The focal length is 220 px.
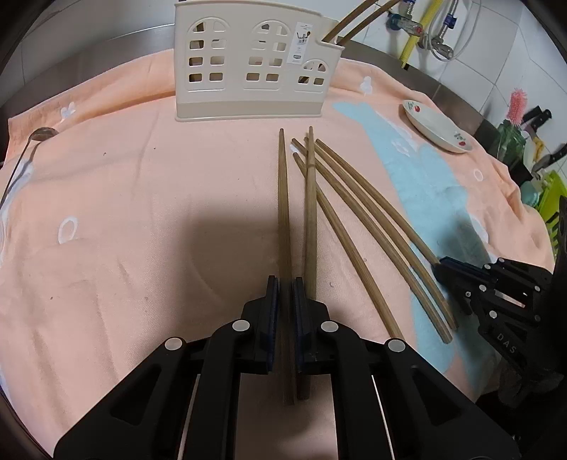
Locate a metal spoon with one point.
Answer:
(38, 136)

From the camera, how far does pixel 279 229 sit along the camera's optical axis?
0.150 m

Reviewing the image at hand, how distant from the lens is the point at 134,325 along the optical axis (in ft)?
0.305

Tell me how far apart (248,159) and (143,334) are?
0.526ft

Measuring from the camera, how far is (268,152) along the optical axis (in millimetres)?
198

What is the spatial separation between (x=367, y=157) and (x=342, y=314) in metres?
0.185

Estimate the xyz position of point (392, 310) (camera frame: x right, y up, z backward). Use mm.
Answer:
(74, -57, -131)

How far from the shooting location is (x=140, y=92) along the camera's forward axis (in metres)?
0.210

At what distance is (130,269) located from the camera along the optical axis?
4.33 inches

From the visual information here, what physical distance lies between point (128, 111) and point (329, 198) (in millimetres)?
284

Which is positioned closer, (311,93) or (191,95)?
(191,95)

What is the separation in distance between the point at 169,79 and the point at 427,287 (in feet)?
1.262

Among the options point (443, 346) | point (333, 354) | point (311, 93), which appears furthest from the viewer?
point (311, 93)

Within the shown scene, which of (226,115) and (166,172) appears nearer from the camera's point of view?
(166,172)

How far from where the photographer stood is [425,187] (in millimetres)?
228

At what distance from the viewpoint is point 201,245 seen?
132 millimetres

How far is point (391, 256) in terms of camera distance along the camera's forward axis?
156mm

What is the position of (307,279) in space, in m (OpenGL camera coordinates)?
(0.014, -0.031, -0.132)
